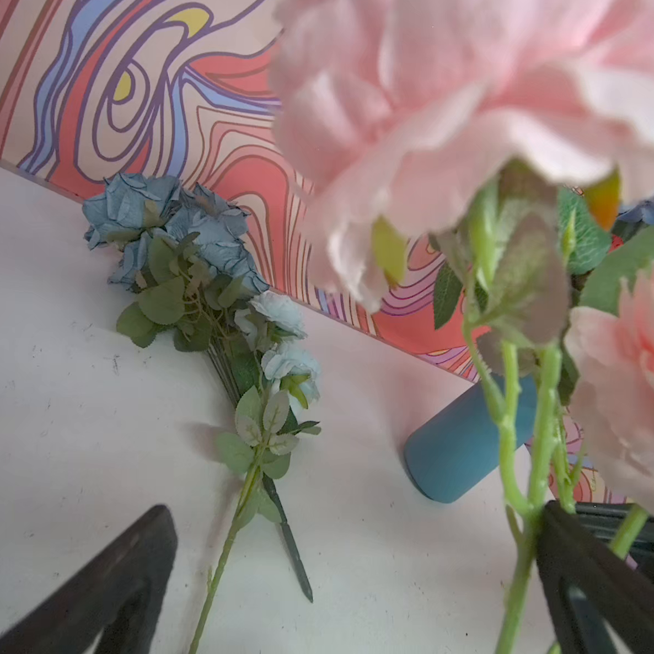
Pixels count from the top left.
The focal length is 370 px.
Input: From the camera's view, does the green leaf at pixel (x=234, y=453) sit to the right or to the left of the blue vase?
Output: Left
Input: Looking at the blue vase, would the green leaf have to come closer to the camera or go farther from it to end up there?
Output: Farther
